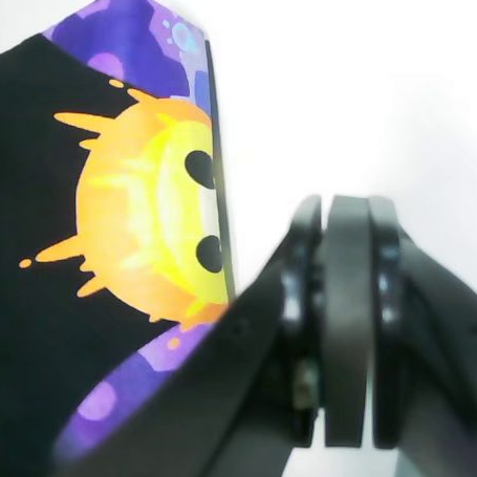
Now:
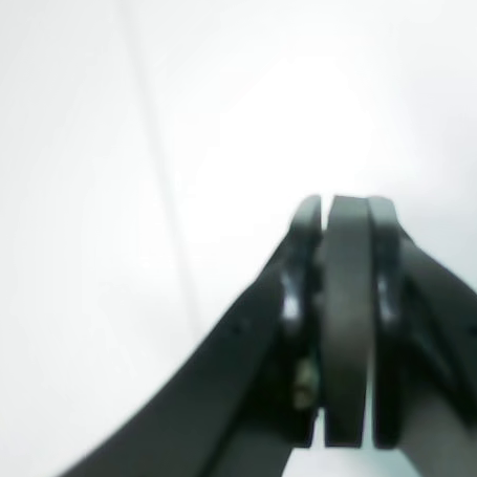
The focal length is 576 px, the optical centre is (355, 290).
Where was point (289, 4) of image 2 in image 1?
out of view
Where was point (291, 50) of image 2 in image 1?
out of view
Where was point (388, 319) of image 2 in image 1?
moved
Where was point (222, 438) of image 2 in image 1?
on the gripper
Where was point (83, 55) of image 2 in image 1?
out of view
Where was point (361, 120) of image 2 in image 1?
out of view
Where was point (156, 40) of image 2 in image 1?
out of view
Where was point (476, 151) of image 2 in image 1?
out of view
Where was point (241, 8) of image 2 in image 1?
out of view
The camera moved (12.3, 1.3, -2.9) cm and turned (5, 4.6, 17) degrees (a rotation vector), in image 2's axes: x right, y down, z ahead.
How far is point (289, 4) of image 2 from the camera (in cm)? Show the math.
Match in image 1: out of view, so can't triangulate
Depth ≈ 22.4 cm
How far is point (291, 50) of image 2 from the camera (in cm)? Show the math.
Match in image 1: out of view, so can't triangulate
Depth ≈ 22.4 cm
